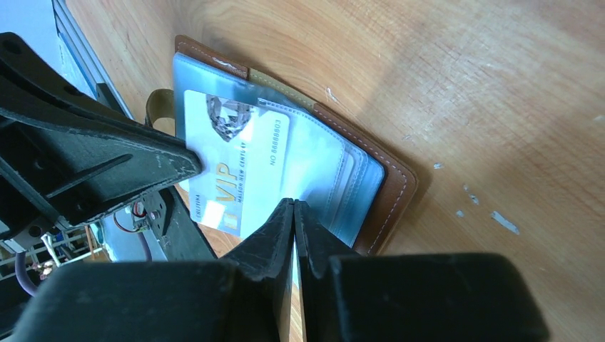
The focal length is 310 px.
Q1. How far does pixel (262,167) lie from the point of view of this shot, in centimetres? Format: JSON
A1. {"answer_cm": 15.5}

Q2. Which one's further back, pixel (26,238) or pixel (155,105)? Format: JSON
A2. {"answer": "pixel (155,105)"}

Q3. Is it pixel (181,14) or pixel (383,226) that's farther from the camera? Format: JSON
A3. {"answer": "pixel (181,14)"}

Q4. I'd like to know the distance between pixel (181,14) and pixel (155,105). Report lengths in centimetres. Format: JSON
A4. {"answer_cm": 6.4}

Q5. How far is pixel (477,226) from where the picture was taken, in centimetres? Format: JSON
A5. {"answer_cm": 10.2}

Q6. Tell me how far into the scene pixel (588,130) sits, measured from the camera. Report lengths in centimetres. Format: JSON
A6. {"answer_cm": 7.6}

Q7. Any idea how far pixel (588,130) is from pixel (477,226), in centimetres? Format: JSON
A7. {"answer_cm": 4.1}

